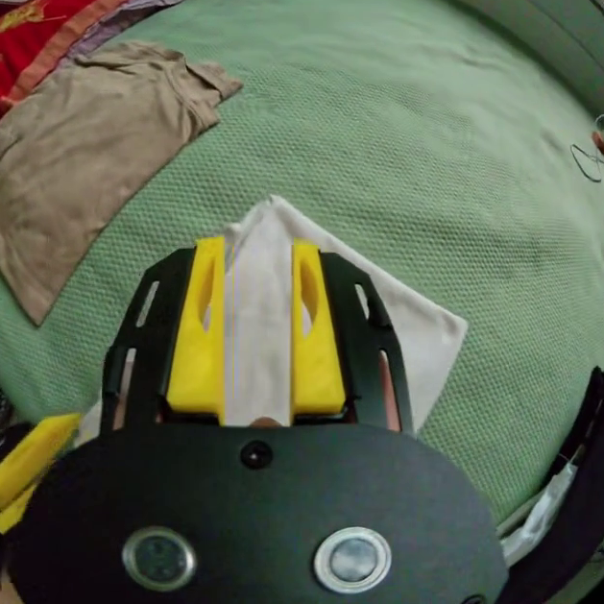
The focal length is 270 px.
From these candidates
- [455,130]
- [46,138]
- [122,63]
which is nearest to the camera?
[46,138]

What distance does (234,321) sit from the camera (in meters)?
0.269

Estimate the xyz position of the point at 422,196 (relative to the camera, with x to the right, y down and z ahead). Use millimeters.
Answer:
(165, -133, 323)

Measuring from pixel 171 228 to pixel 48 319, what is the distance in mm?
210

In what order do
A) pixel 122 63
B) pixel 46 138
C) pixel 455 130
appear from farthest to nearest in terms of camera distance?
pixel 455 130, pixel 122 63, pixel 46 138

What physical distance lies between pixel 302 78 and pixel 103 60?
1.151 feet

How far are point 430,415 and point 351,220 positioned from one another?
0.816 feet

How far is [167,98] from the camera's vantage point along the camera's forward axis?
25.3 centimetres

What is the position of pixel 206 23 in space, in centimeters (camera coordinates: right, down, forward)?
(-18.7, -58.6, 34.0)

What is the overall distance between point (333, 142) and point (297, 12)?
44.8 cm

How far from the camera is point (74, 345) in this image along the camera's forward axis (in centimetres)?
24.8

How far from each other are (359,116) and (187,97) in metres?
0.250

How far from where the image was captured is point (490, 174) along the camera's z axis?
35.7 cm

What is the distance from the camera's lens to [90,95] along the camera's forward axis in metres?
0.230

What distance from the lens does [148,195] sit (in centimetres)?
26.9

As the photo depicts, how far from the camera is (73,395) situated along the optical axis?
9.53 inches

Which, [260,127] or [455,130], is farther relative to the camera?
[455,130]

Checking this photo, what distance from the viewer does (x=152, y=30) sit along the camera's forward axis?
321 millimetres

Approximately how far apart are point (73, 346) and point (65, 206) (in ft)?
0.564

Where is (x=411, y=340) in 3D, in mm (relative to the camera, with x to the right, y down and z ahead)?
(124, 46, 296)

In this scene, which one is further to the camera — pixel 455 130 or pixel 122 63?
pixel 455 130

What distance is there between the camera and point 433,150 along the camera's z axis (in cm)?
34.3

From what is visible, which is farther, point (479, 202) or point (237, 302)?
point (479, 202)
